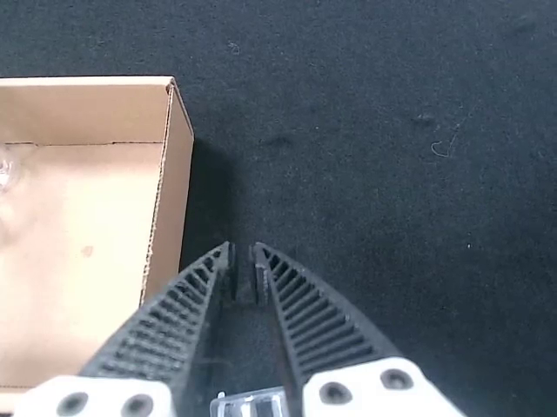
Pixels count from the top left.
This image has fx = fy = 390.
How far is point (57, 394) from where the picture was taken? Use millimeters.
The depth is 75mm.

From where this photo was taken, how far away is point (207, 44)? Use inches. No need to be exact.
That's 11in.

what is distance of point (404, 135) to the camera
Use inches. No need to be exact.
I'd estimate 9in.

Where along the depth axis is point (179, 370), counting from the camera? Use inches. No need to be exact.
Roughly 3in from the viewpoint.

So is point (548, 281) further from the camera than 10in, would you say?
No

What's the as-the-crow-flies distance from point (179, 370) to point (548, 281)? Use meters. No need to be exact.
Just about 0.19m.

